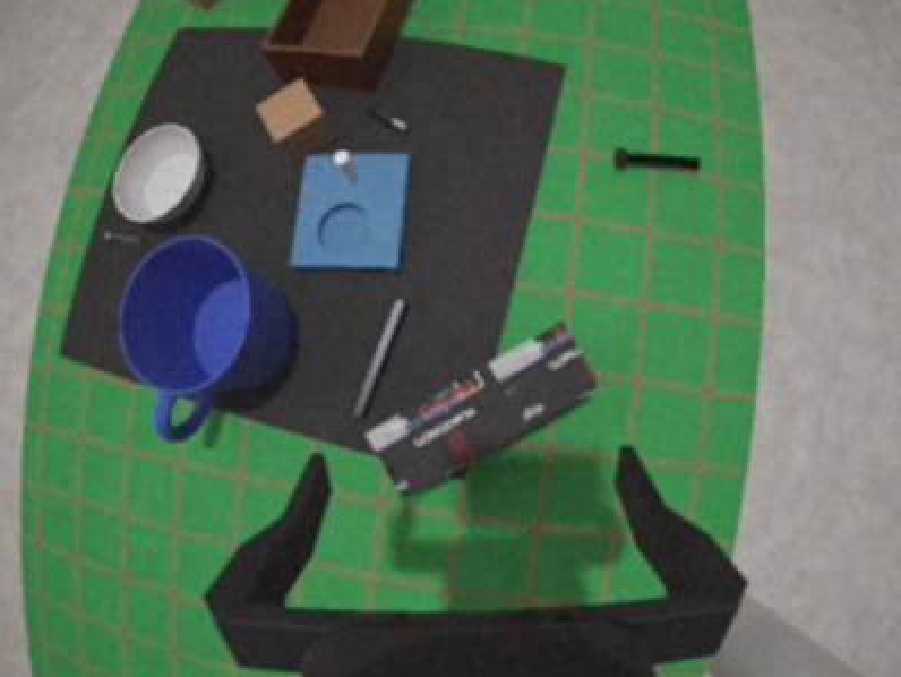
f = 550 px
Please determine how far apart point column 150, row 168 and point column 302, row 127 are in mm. approx. 128 mm
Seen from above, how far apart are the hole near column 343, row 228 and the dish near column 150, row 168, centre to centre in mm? approx. 137 mm
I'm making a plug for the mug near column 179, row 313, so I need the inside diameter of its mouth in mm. approx. 77 mm
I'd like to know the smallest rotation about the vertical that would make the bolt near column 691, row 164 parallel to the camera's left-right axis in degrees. approx. 0 degrees
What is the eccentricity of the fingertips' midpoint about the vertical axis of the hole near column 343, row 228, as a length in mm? approx. 146 mm
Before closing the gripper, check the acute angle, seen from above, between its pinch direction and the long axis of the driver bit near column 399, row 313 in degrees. approx. 68 degrees
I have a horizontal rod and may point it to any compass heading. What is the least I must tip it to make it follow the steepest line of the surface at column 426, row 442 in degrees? approx. 0 degrees
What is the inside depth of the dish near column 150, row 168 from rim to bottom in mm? approx. 24 mm
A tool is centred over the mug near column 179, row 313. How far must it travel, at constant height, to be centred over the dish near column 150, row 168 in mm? approx. 122 mm
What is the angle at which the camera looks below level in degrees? approx. 81 degrees
